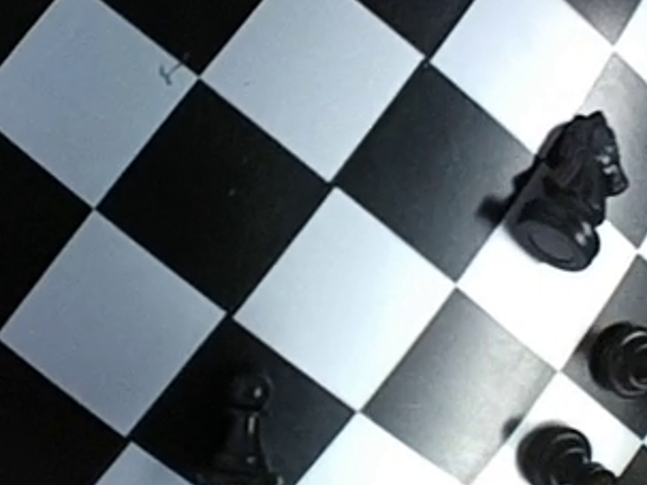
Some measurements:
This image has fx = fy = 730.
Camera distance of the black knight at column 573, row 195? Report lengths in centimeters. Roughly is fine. 14 cm.
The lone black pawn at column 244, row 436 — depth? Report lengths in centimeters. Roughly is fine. 14 cm.
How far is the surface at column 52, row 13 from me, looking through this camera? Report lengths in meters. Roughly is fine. 0.13 m.
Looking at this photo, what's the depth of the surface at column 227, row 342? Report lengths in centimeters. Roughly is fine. 14 cm.
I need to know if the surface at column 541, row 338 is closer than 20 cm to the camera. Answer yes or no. Yes.
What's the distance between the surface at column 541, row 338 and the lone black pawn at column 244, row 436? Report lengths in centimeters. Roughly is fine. 6 cm.
